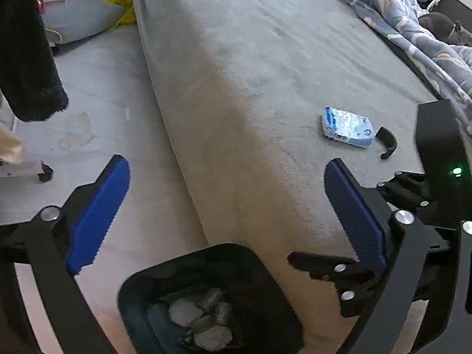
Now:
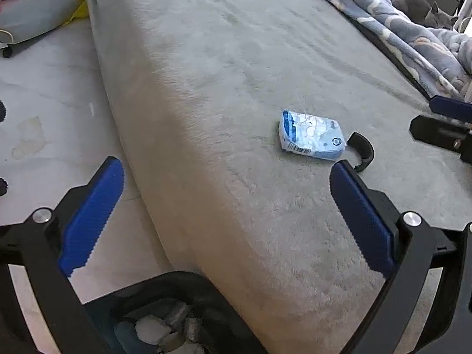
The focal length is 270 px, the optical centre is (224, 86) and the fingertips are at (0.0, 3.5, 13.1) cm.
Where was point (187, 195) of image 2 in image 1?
[243, 175]
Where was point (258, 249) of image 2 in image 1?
[304, 214]
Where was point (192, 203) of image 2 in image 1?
[248, 181]
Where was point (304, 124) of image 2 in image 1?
[342, 118]
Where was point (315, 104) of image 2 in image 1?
[351, 104]
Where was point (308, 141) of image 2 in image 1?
[345, 130]
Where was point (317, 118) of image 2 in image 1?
[352, 114]
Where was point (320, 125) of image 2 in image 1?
[354, 120]
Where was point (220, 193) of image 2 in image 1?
[274, 170]
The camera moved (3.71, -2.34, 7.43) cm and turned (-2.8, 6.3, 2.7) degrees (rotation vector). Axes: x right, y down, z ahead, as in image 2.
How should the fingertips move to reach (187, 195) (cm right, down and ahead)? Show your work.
In image 1: (243, 175)
Lens distortion: too large to triangulate
Depth by eye ~ 30.6 cm
Right of the camera ~ -4.6 cm
Down from the camera ~ 13.3 cm
From the fingertips = (right, down, depth) - fingertips = (-4.6, 13.3, 30.6) - (0.0, 3.5, 13.1) = (-4.6, 9.8, 17.5) cm
Would the fingertips close on that exact spot? no
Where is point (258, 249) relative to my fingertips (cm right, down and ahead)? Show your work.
In image 1: (304, 214)
Lens distortion: too large to triangulate
Depth by eye ~ 21.9 cm
Right of the camera ~ 3.1 cm
Down from the camera ~ 15.4 cm
From the fingertips = (right, down, depth) - fingertips = (3.1, 15.4, 21.9) - (0.0, 3.5, 13.1) = (3.1, 11.9, 8.8) cm
Would the fingertips close on that exact spot? no
